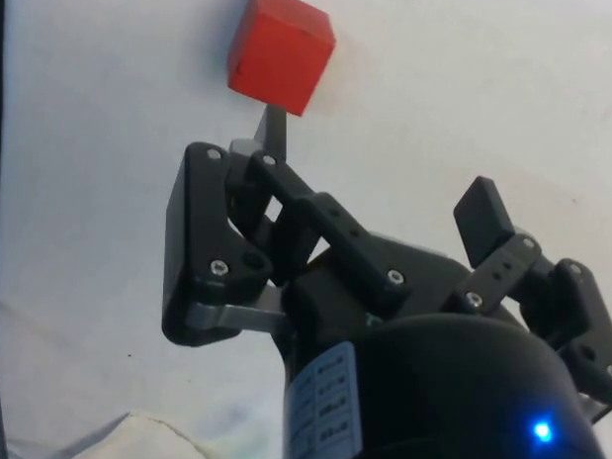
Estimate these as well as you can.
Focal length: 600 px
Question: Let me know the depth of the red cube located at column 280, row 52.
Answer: Relative to the camera, the red cube located at column 280, row 52 sits at a depth of 343 millimetres.

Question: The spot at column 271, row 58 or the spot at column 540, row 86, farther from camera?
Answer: Between the spot at column 540, row 86 and the spot at column 271, row 58, the one that lies farther from the camera is the spot at column 540, row 86.

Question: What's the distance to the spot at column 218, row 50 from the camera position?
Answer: The estimated depth of the spot at column 218, row 50 from the camera is 391 millimetres.

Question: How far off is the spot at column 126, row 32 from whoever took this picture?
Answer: The spot at column 126, row 32 has a depth from the camera of 379 millimetres.

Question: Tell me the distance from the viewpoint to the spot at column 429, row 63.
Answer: The spot at column 429, row 63 sits 408 millimetres from the camera.

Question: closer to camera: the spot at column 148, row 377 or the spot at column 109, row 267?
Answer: Depth-wise, of the spot at column 148, row 377 and the spot at column 109, row 267, the nearer is the spot at column 109, row 267.

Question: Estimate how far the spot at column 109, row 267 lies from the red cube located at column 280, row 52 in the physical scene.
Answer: The straight-line distance between the red cube located at column 280, row 52 and the spot at column 109, row 267 is 248 millimetres.

